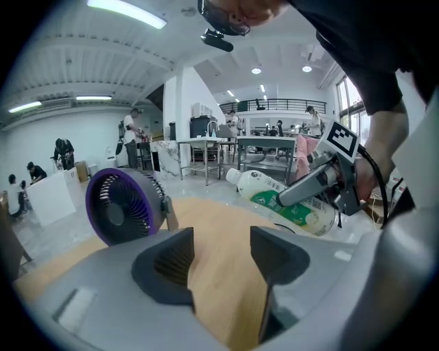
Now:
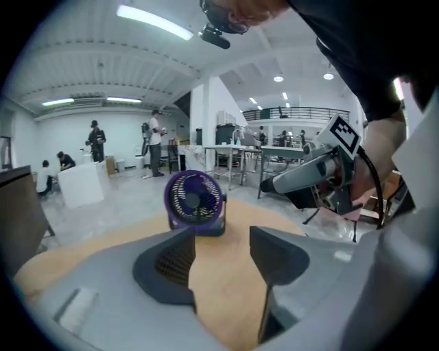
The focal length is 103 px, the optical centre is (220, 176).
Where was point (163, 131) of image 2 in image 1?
[134, 128]
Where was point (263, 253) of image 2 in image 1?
on the gripper
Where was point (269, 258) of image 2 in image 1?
on the gripper
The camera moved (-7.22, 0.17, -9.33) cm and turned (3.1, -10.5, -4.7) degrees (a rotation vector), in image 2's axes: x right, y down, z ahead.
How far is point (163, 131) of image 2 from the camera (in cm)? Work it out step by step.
Same point in image 1: (134, 128)
Lens distortion: too large to triangulate
Depth by eye ≈ 247.0 cm
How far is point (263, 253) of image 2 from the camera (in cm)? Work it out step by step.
Same point in image 1: it moves with the camera, so can't triangulate
Depth by eye ≈ 7.1 cm
